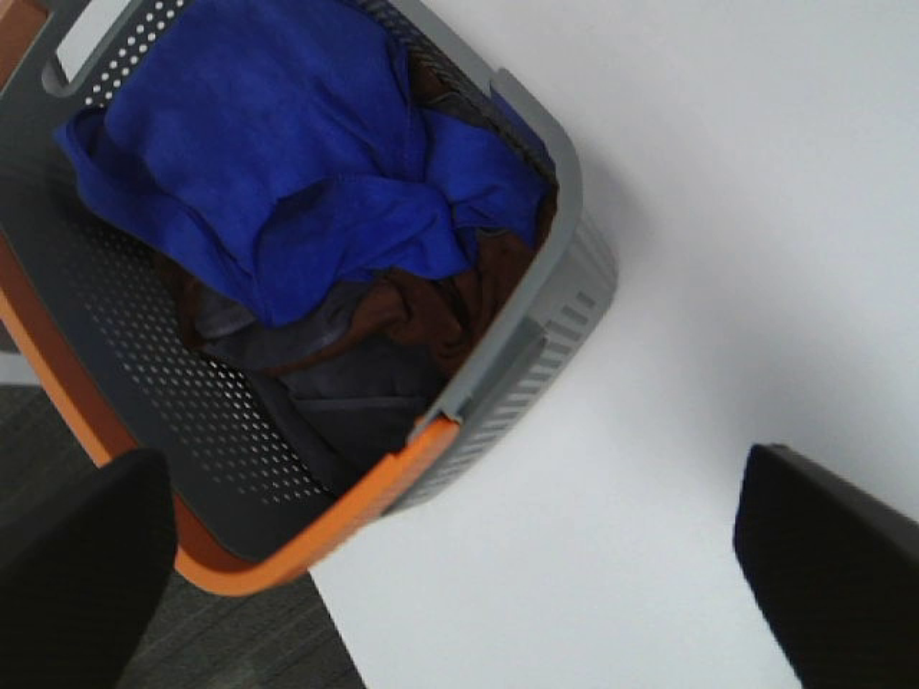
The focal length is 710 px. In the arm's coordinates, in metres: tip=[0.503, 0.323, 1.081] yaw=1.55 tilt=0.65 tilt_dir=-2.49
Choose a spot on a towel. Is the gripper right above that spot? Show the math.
Towel: pixel (274, 160)
Where the gripper would land: (686, 438)
Error right in the picture ≈ -0.259 m
Error up in the picture ≈ 0.184 m
Picture right, in the arm's axes = (cos(yaw), sin(yaw)) = (cos(1.55), sin(1.55)) = (0.021, 1.000)
Picture up, in the arm's axes = (-sin(yaw), cos(yaw)) = (-1.000, 0.021)
Move = error right · picture right + error up · picture up = -0.259 · (0.021, 1.000) + 0.184 · (-1.000, 0.021) = (-0.189, -0.255) m
Goal = tip + move = (0.503, 0.323) + (-0.189, -0.255) = (0.314, 0.068) m
Distance to move = √((-0.189)² + (-0.255)²) = 0.317 m
Lined up (within 0.02 m)? 0.317 ≥ 0.02, so no
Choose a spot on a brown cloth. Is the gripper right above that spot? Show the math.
Brown cloth: pixel (432, 307)
Where the gripper would land: (686, 438)
Error right in the picture ≈ -0.149 m
Error up in the picture ≈ 0.079 m
Picture right, in the arm's axes = (cos(yaw), sin(yaw)) = (cos(1.55), sin(1.55)) = (0.021, 1.000)
Picture up, in the arm's axes = (-sin(yaw), cos(yaw)) = (-1.000, 0.021)
Move = error right · picture right + error up · picture up = -0.149 · (0.021, 1.000) + 0.079 · (-1.000, 0.021) = (-0.082, -0.147) m
Goal = tip + move = (0.503, 0.323) + (-0.082, -0.147) = (0.421, 0.176) m
Distance to move = √((-0.082)² + (-0.147)²) = 0.168 m
Lined up (within 0.02 m)? 0.168 ≥ 0.02, so no
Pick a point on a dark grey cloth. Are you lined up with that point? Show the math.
Dark grey cloth: pixel (346, 389)
Where the gripper would land: (686, 438)
Error right in the picture ≈ -0.197 m
Error up in the picture ≈ 0.026 m
Picture right, in the arm's axes = (cos(yaw), sin(yaw)) = (cos(1.55), sin(1.55)) = (0.021, 1.000)
Picture up, in the arm's axes = (-sin(yaw), cos(yaw)) = (-1.000, 0.021)
Move = error right · picture right + error up · picture up = -0.197 · (0.021, 1.000) + 0.026 · (-1.000, 0.021) = (-0.030, -0.196) m
Goal = tip + move = (0.503, 0.323) + (-0.030, -0.196) = (0.473, 0.127) m
Distance to move = √((-0.030)² + (-0.196)²) = 0.198 m
Lined up (within 0.02 m)? 0.198 ≥ 0.02, so no
